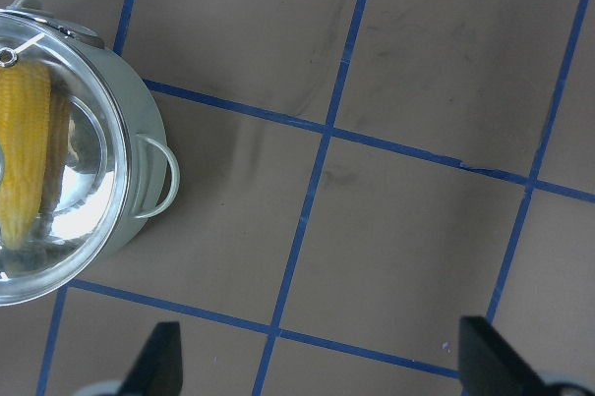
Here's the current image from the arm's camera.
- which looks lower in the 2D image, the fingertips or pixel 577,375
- Pixel 577,375 is lower in the 2D image.
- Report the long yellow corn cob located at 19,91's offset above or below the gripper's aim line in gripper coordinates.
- Go 10cm up.
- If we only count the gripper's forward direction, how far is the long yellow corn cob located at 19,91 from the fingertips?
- 26cm or so.
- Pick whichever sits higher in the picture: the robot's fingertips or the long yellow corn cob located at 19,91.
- In the picture, the long yellow corn cob located at 19,91 appears higher than the robot's fingertips.
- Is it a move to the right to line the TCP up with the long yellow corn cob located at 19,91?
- no
